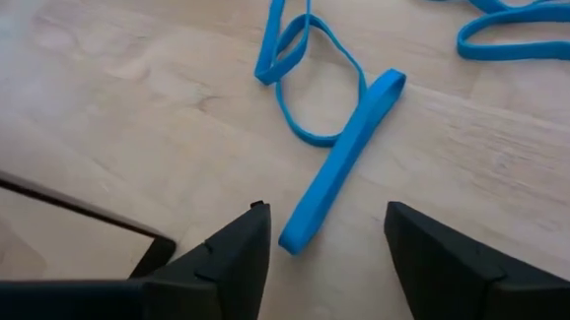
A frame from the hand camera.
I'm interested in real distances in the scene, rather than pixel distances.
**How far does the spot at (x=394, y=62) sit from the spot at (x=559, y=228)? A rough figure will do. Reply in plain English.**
Straight-line distance, the spot at (x=559, y=228) to the spot at (x=394, y=62): 9 cm.

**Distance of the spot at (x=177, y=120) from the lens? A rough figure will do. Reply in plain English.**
The spot at (x=177, y=120) has a depth from the camera of 16 cm.

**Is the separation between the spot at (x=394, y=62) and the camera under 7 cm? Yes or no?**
no

